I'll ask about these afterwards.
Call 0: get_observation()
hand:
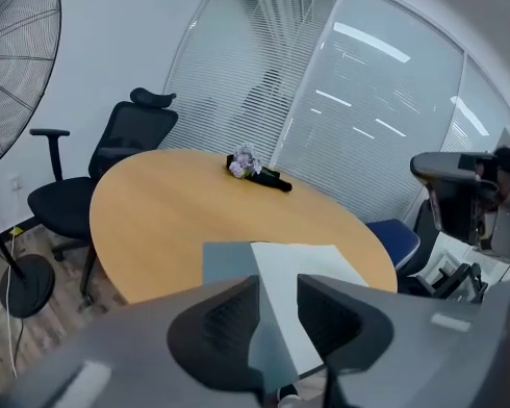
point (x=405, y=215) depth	87 cm
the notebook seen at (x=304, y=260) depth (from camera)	28 cm
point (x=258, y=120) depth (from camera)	98 cm
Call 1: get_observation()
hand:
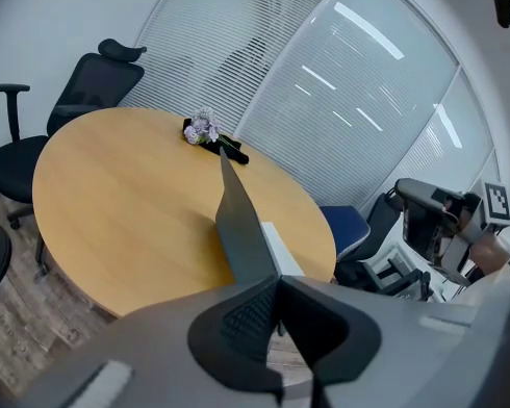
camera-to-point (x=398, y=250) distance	112 cm
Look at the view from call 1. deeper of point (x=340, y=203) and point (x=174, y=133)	point (x=340, y=203)
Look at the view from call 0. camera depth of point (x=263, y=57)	82 cm
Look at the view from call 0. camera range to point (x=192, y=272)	20 cm
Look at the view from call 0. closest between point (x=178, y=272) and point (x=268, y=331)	point (x=268, y=331)
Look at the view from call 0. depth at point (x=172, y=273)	19 cm
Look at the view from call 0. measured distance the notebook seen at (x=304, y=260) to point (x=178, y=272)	21 cm
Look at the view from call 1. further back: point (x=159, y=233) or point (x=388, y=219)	point (x=388, y=219)
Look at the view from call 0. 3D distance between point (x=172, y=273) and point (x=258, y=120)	103 cm
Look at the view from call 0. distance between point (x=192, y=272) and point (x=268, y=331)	12 cm
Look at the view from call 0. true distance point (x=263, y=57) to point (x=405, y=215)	155 cm
